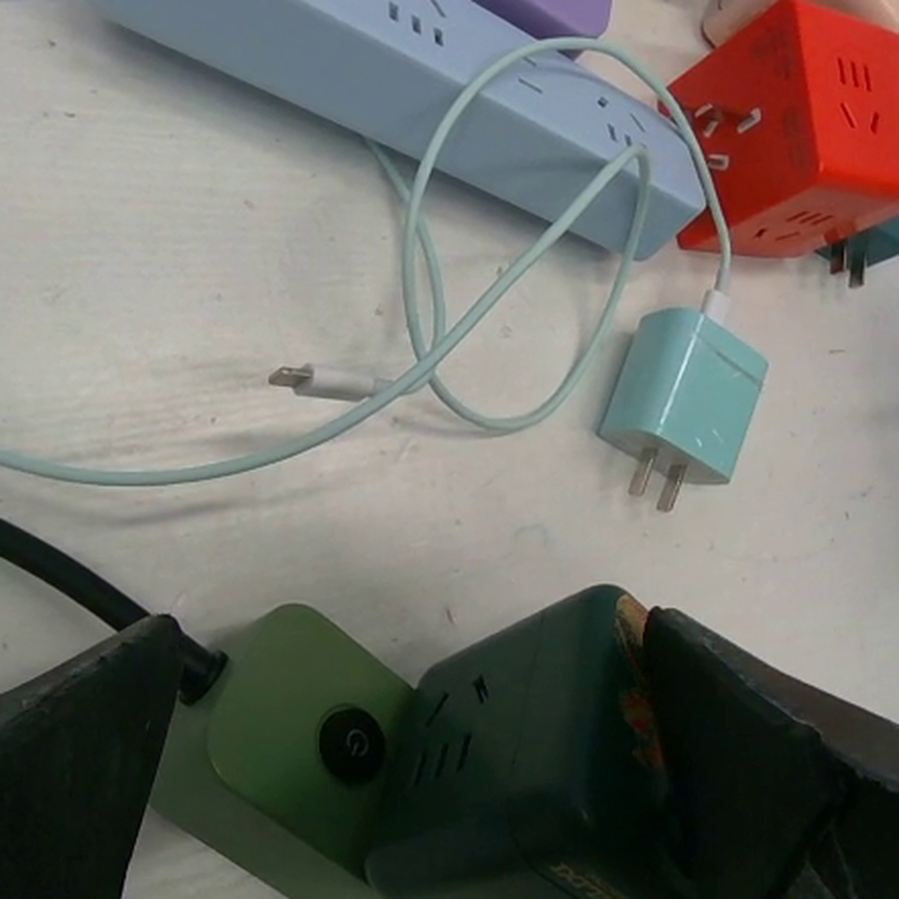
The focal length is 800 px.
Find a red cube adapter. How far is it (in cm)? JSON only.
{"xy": [806, 112], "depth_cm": 23.2}
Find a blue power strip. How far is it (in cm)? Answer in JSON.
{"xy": [377, 66], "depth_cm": 18.8}
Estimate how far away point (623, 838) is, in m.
0.118
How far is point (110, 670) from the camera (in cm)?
11.7
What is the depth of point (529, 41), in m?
0.221
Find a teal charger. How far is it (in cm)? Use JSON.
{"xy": [690, 385], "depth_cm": 23.7}
